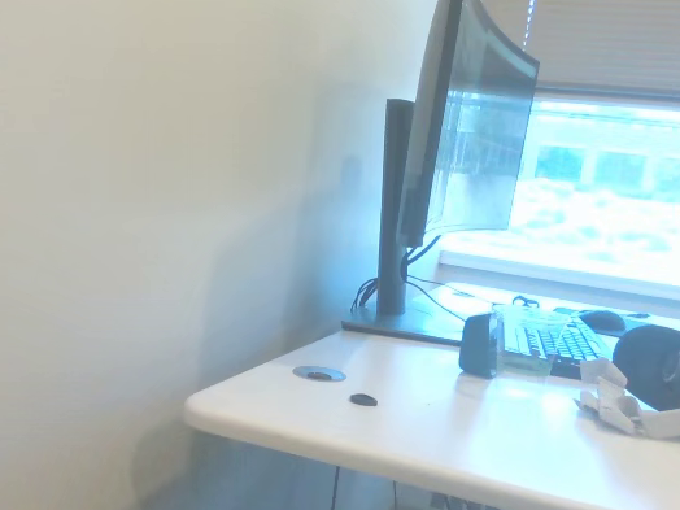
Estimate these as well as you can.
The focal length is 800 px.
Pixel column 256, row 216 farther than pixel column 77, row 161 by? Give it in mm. 369 mm.
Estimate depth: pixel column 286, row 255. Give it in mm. 1242 mm.
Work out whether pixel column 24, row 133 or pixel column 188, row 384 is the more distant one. Pixel column 188, row 384.
